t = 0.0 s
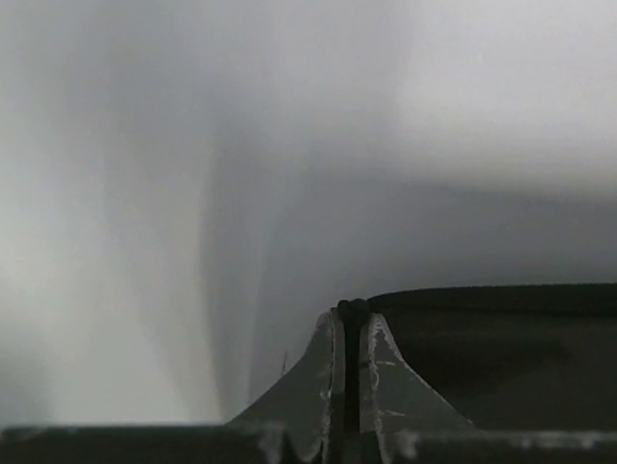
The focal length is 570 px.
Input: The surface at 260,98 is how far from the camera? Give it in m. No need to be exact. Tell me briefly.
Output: 0.17 m from the camera.
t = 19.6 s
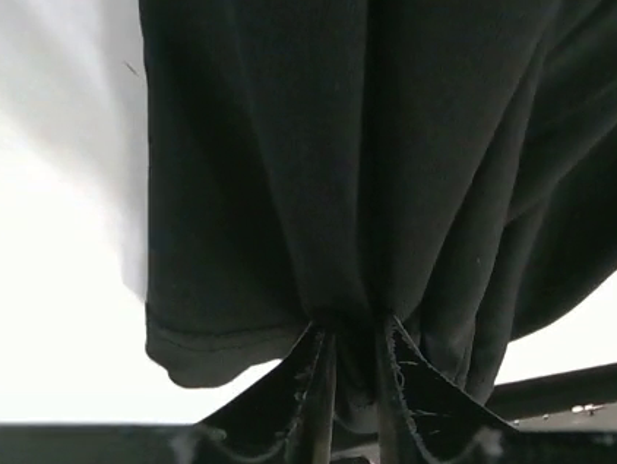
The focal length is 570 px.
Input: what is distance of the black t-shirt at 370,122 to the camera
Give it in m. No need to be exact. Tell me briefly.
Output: Estimated at 0.11 m.
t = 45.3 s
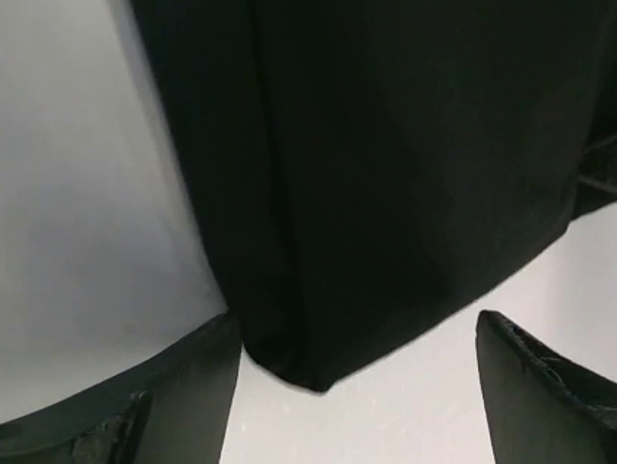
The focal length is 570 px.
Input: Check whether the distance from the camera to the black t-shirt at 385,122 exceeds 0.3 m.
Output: no
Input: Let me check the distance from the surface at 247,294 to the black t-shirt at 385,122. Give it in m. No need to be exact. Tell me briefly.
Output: ~0.06 m
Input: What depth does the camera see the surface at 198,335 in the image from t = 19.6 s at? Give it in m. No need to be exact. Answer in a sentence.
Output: The surface at 198,335 in the image from t = 19.6 s sits about 0.15 m away.
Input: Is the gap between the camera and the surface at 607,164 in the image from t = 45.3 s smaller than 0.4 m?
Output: yes
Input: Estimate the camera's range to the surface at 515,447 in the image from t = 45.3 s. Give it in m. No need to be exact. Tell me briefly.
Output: About 0.11 m from the camera.
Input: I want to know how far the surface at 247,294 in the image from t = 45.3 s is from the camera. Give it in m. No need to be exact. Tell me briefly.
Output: 0.15 m.
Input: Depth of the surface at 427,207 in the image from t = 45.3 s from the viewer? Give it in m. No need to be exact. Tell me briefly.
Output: About 0.16 m from the camera.
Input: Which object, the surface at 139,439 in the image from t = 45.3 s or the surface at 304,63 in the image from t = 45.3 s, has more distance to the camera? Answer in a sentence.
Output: My answer is the surface at 304,63 in the image from t = 45.3 s.
